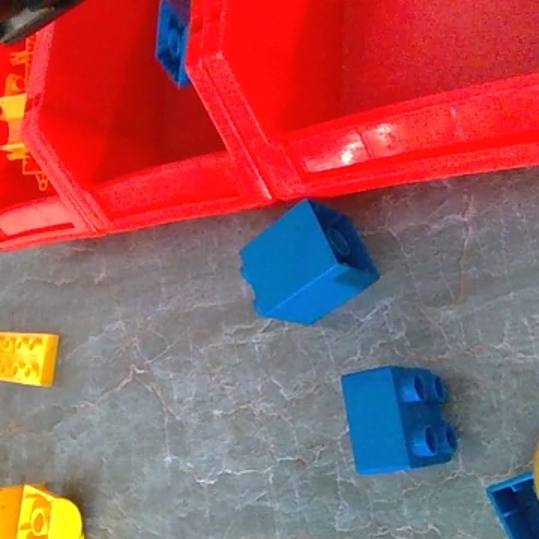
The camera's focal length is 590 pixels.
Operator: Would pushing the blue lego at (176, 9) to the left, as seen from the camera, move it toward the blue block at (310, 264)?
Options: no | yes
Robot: no
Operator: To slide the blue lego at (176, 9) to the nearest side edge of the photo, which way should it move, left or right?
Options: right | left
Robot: left
